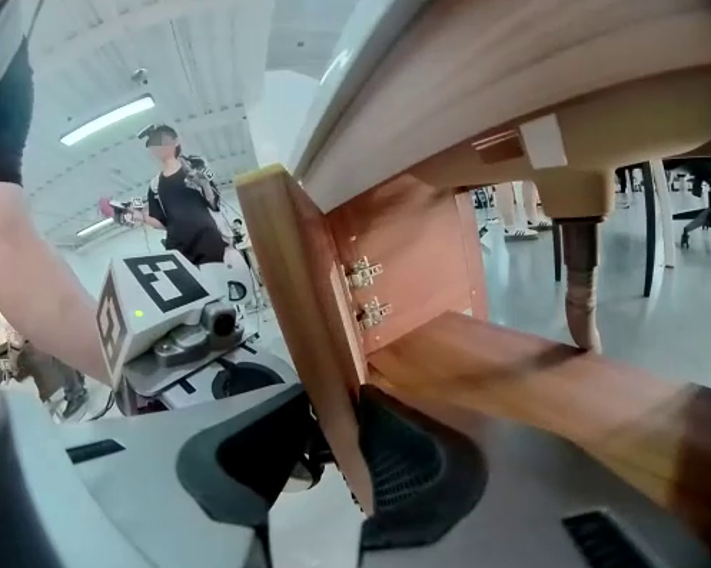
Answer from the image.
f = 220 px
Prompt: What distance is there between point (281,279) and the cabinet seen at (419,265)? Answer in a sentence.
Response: Point (281,279) and the cabinet seen at (419,265) are 38.7 cm apart.

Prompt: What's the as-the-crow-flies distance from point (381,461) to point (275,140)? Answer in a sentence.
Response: Point (275,140) lies at a distance from point (381,461) of about 353.3 cm.

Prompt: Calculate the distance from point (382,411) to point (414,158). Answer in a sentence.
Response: A string stretched from point (382,411) to point (414,158) would measure 14.0 cm.

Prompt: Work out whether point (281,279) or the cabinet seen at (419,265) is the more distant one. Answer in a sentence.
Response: Between point (281,279) and the cabinet seen at (419,265), the object deeper in the scene is the cabinet seen at (419,265).

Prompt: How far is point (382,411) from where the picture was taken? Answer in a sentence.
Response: Point (382,411) lies at roughly 8.2 cm from the camera.

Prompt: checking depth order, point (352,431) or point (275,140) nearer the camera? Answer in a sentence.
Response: Of point (275,140) and point (352,431), the one nearer the lens is point (352,431).

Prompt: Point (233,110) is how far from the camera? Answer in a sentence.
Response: Relative to the camera, point (233,110) sits at a depth of 248.4 cm.

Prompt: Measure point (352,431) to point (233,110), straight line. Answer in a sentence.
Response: The real-world distance between point (352,431) and point (233,110) is approximately 409.0 cm.

